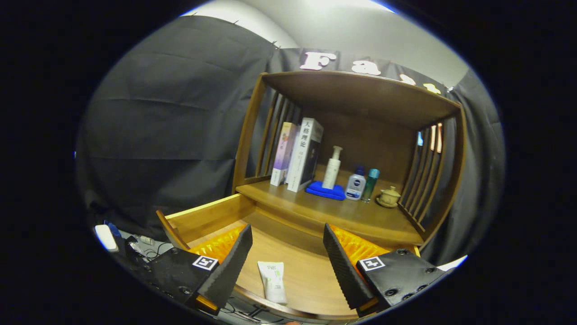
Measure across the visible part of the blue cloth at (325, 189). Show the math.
Physical size ≈ 12.2 cm
Opposite edges: (308, 186), (344, 193)
Apparent size = √((344 - 308)² + (193 - 186)²) = 37 px
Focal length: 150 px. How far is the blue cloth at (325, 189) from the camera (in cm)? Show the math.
Depth = focal length × physical size / apparent size = 150 × 12.2 / 37 = 49.5 cm
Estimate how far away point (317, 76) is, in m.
0.316
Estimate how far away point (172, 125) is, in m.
0.603
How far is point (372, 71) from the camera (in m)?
0.758
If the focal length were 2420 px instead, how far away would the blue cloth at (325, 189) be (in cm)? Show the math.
Depth = focal length × physical size / apparent size = 2420 × 12.2 / 37 = 797.9 cm
